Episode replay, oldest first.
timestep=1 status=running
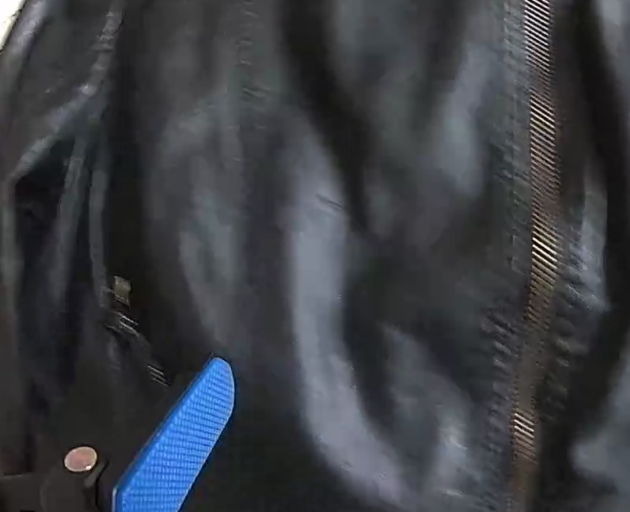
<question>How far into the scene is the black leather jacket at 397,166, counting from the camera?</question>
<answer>6.5 inches</answer>
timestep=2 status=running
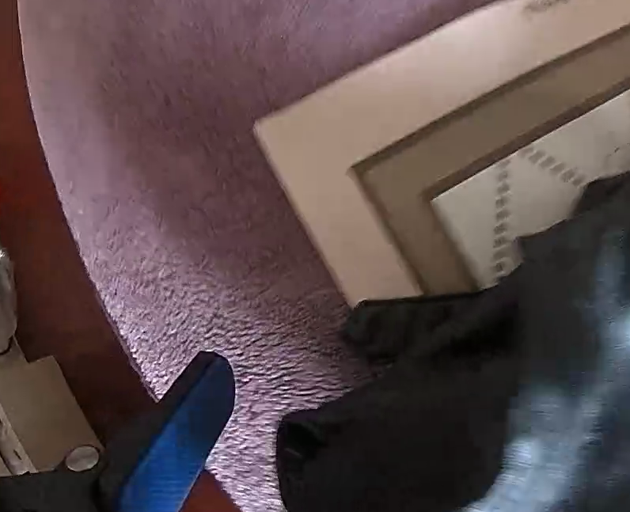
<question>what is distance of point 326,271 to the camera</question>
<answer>6.5 inches</answer>
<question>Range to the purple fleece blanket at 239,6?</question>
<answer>6.7 inches</answer>
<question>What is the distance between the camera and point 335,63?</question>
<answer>6.5 inches</answer>
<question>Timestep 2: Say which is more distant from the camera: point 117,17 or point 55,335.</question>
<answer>point 55,335</answer>
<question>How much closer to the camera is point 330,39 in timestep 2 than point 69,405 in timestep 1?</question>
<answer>1.7 inches</answer>
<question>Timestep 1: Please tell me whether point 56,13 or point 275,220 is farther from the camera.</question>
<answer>point 56,13</answer>
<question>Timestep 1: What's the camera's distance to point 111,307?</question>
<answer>7.9 inches</answer>
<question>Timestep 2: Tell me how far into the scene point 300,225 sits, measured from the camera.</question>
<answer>6.6 inches</answer>
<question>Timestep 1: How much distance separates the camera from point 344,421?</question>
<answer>6.5 inches</answer>
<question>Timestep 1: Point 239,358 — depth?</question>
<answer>6.9 inches</answer>
